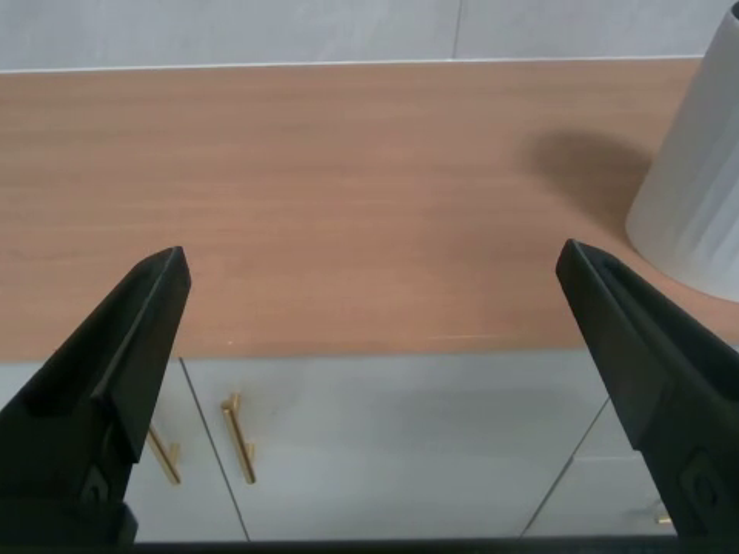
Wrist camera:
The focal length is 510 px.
distance from camera to pixel x=548, y=276:
416 mm
d_depth(pixel x=176, y=477, pixel x=662, y=274):
72 mm
farther from viewpoint pixel x=573, y=423 vs pixel x=30, y=133:
pixel x=30, y=133
pixel x=216, y=462 z distance from camera:
486 mm
pixel x=611, y=43 observed depth:
793 mm
